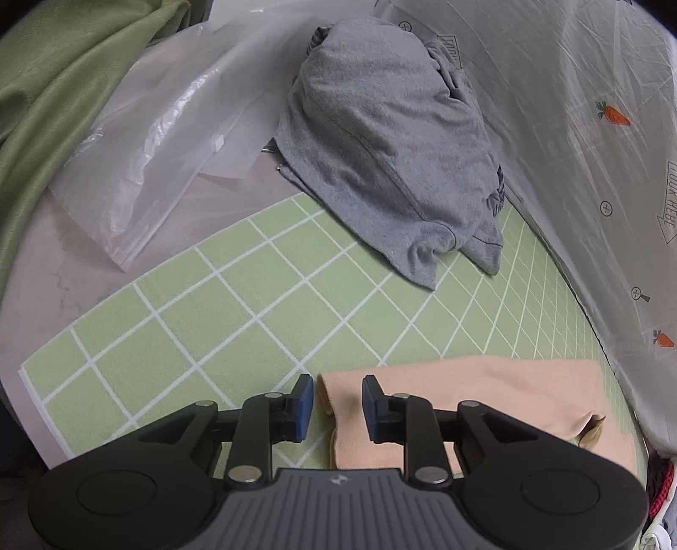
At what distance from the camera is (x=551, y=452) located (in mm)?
58

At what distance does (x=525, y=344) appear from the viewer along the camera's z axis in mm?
321

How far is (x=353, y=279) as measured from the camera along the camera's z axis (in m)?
0.234

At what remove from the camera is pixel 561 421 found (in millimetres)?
291

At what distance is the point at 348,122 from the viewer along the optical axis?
0.805ft

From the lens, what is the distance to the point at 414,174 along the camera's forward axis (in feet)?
0.893

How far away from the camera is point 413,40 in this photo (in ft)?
0.946

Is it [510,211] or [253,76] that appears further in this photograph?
[510,211]

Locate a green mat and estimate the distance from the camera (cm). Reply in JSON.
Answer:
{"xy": [236, 322], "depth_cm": 17.7}

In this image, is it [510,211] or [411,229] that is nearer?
[411,229]

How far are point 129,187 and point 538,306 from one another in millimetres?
475

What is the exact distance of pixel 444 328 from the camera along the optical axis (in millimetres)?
259

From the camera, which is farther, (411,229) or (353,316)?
(411,229)

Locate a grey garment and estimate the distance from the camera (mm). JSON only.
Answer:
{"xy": [389, 140], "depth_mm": 248}

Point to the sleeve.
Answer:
[465,398]

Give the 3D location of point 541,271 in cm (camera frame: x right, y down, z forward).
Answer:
(34.6, -6.1, 45.3)

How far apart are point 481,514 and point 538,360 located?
329 millimetres

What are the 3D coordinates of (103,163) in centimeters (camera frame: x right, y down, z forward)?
(-15.1, -9.2, 14.5)

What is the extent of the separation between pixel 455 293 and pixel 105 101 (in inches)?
14.27

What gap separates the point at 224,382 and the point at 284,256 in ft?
0.317

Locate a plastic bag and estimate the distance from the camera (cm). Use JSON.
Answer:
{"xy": [160, 140], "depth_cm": 15.8}
